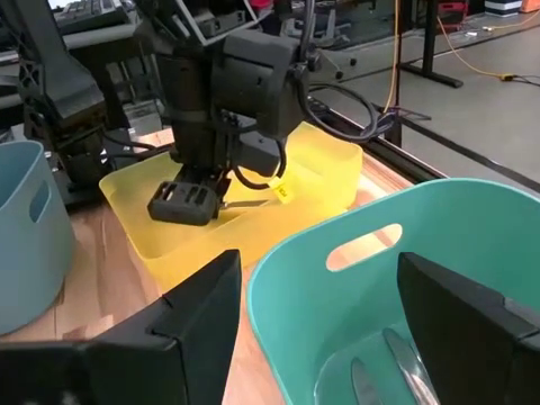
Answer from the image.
Question: Between the point at (225, 101) and the point at (68, 173), which is nearer the lens?
Answer: the point at (225, 101)

Question: Is it more than 0.26 m from the camera to the point at (162, 226)? Write 1 for yes and 0 for no.
Answer: 1

Question: What's the additional depth of the point at (322, 172) compared with the point at (425, 349)?
Answer: about 0.395 m

Question: Can you tell how far the point at (99, 57) is from the camera?
Answer: about 0.813 m

Question: How far apart are the point at (254, 288) and the point at (68, 173) in real space, point to point?
Answer: about 0.415 m

Question: what depth is the point at (254, 288) at
Answer: about 0.197 m

Question: Estimate the true distance between the point at (225, 101) and the point at (162, 226).
Answer: about 0.202 m

